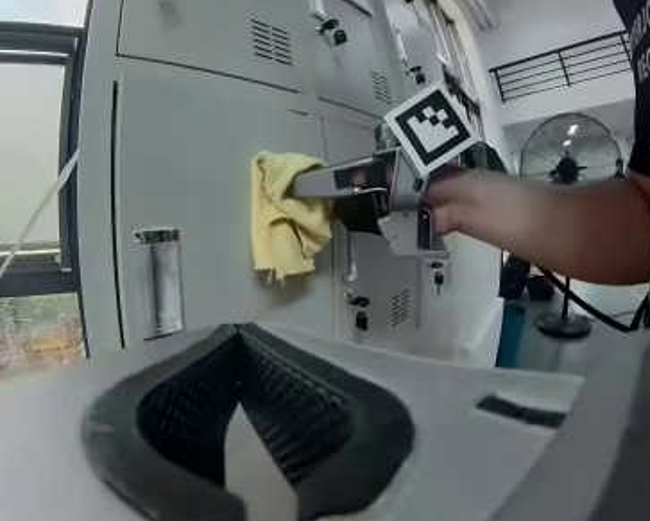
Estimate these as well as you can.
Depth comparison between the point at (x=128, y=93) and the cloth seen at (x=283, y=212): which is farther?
cloth seen at (x=283, y=212)
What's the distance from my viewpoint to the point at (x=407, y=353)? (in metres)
0.632
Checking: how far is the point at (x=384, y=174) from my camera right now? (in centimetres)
26.3
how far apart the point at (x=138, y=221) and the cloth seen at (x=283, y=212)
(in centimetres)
15.4
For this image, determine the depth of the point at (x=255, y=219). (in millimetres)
292
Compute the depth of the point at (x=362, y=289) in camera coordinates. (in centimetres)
47.9
